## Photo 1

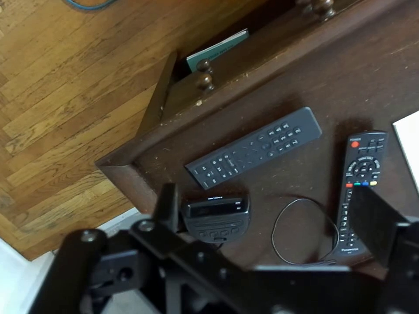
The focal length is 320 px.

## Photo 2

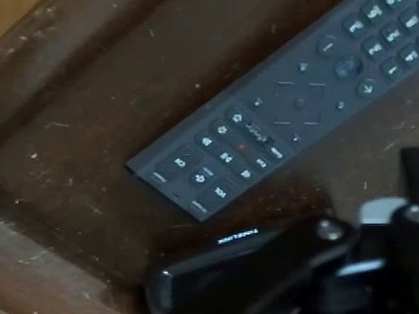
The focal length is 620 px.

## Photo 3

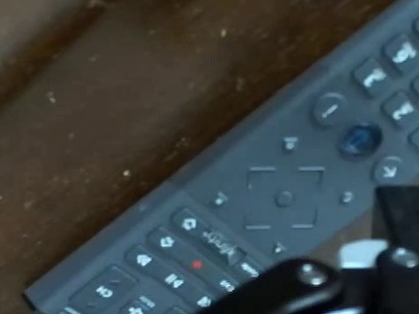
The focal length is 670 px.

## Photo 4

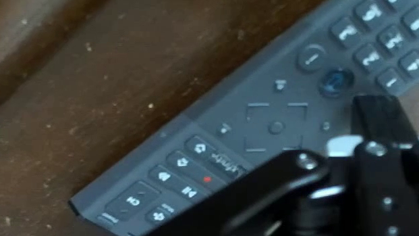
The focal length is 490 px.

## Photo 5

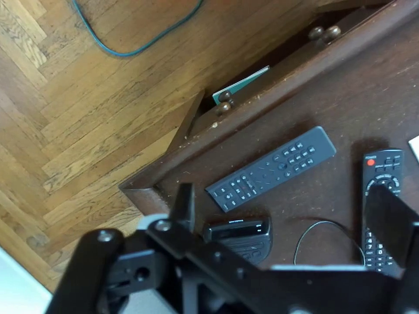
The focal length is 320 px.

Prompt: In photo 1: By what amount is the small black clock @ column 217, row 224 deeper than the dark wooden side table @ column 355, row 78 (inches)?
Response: 2.6

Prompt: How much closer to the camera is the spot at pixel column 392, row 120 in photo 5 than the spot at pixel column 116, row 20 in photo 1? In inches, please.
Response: 22.4

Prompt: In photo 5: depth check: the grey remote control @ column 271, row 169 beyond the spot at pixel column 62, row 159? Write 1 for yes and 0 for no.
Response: 0

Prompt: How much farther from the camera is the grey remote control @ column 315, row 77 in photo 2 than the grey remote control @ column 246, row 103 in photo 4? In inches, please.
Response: 3.6

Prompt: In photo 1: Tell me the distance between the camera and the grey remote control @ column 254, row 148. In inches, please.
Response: 15.9

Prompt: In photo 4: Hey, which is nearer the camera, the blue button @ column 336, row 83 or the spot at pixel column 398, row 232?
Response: spot at pixel column 398, row 232

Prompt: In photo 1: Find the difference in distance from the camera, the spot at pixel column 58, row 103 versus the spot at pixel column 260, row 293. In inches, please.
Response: 41.0

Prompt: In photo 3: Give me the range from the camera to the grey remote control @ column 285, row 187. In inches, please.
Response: 7.1

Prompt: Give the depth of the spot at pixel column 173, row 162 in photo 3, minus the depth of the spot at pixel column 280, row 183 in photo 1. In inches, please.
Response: -10.3

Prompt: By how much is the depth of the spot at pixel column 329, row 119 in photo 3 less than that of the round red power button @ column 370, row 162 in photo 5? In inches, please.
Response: 8.9

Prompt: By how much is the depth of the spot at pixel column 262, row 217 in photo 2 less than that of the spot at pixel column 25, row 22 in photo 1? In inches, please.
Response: 25.7

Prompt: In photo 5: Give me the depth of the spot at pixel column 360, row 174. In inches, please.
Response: 16.8

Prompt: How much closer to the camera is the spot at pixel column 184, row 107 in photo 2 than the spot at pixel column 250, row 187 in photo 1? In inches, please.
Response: 6.8

